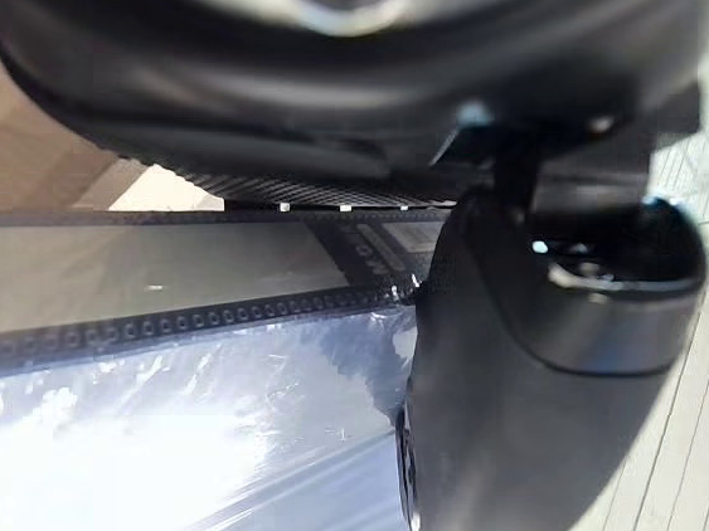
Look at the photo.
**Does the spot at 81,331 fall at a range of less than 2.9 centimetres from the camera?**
no

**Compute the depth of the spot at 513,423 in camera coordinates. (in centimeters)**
about 4.6 centimetres

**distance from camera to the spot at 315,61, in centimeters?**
about 4.3 centimetres

